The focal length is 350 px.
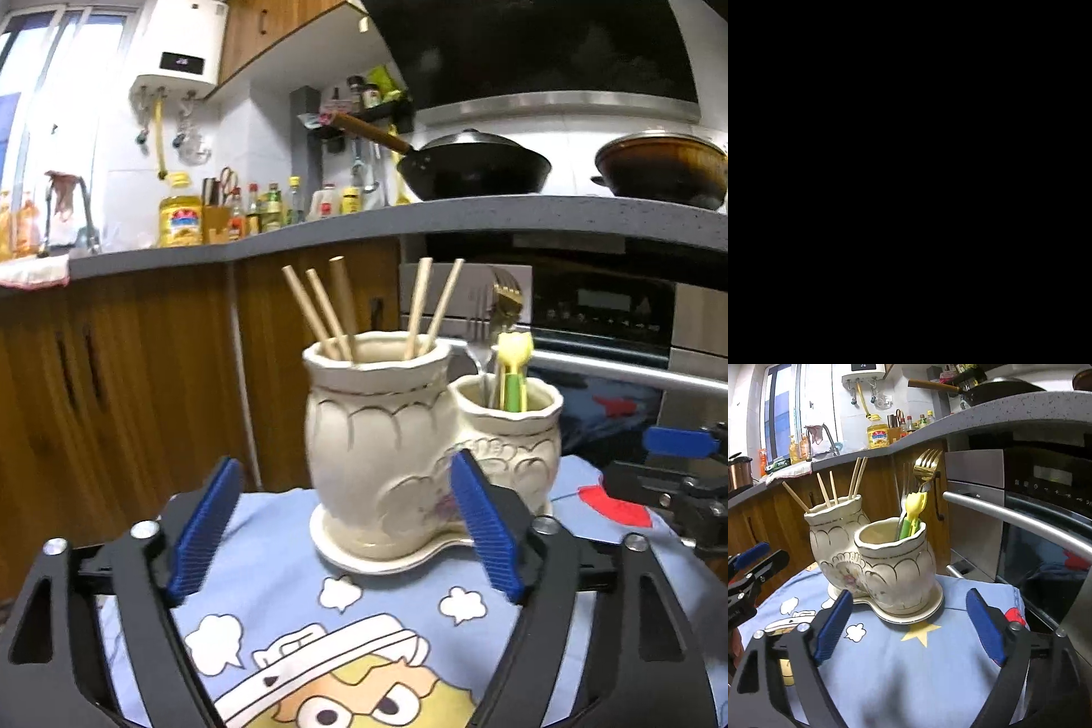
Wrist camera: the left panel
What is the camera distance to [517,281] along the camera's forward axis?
396 millimetres

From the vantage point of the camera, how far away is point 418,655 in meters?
0.141

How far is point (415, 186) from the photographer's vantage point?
26.86 inches

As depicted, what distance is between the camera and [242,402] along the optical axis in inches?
34.22

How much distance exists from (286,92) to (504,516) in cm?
160.0

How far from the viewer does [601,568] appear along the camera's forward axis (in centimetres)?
6.0

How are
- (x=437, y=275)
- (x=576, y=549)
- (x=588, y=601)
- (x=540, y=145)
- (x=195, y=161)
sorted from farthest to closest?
(x=195, y=161)
(x=540, y=145)
(x=437, y=275)
(x=588, y=601)
(x=576, y=549)

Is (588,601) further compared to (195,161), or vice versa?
(195,161)

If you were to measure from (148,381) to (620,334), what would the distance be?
0.846 metres

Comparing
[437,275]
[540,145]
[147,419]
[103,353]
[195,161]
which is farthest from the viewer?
[195,161]

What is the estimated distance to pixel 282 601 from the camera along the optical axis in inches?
7.10

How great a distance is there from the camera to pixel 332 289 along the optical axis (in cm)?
59.5

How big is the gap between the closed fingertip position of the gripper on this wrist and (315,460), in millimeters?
65

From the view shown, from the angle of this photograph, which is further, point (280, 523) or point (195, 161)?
point (195, 161)

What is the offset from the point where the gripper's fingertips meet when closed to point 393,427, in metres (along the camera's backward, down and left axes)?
(-0.039, -0.005, -0.021)

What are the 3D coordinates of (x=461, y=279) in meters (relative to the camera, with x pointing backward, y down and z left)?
(-0.445, -0.115, -0.132)

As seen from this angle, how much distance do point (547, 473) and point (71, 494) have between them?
83.5cm

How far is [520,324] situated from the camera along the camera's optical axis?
40.9cm

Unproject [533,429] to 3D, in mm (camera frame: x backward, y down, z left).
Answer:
(-182, 38, -99)

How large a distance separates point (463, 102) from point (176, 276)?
92.5cm

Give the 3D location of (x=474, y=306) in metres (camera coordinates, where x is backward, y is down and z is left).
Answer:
(-0.443, -0.076, -0.149)

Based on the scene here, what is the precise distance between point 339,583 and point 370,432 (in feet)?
0.391

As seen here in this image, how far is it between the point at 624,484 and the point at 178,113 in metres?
1.593

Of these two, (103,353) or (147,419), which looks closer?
(103,353)

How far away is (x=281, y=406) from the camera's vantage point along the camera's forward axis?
2.536 feet

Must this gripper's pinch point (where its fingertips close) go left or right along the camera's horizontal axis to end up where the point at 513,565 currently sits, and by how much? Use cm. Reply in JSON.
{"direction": "right", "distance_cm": 4.2}

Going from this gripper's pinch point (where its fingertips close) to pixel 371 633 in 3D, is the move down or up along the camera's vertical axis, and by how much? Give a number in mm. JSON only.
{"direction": "down", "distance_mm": 122}
